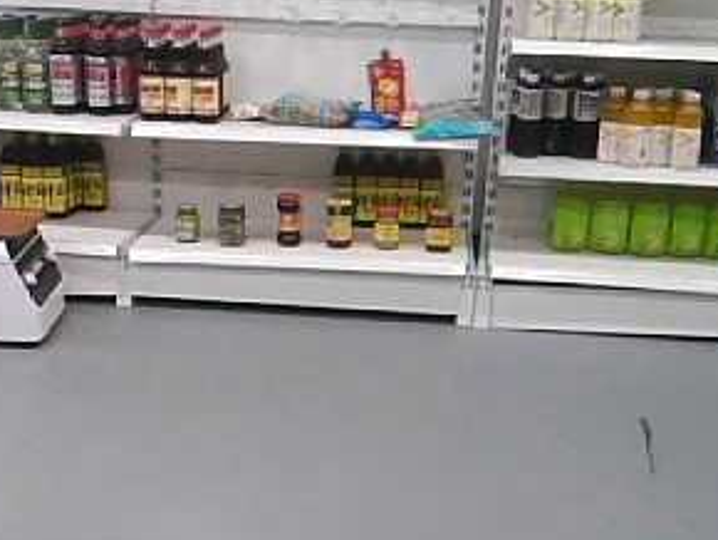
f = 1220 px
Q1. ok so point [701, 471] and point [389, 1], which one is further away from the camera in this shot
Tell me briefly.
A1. It would be point [389, 1].

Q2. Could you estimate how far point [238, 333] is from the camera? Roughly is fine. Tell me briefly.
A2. Its depth is about 3.0 metres.

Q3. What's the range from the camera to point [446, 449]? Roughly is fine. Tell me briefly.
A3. The depth is 2.4 metres.

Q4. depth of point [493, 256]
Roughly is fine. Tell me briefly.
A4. 3.3 metres.

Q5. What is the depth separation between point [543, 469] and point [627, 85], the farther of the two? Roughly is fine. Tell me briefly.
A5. It's 0.9 metres deeper.

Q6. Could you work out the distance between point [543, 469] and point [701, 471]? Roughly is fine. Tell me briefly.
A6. Approximately 0.3 metres.

